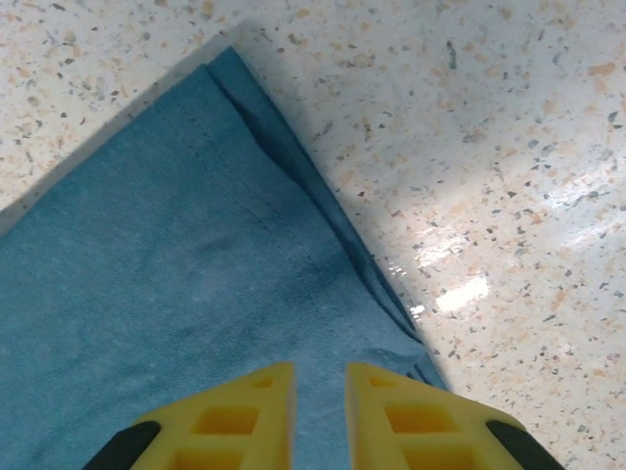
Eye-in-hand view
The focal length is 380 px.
- farther item, the point at [223, 180] vs the point at [223, 399]: The point at [223, 180]
- distance the point at [223, 399] to the point at [313, 454]: 11.3 centimeters
- the point at [448, 227]–the point at [223, 180] distance: 7.7 centimeters
- range delta the point at [313, 454] minus the point at [448, 227]: 3.5 centimeters
- depth at the point at [192, 433]: 6.1 centimeters
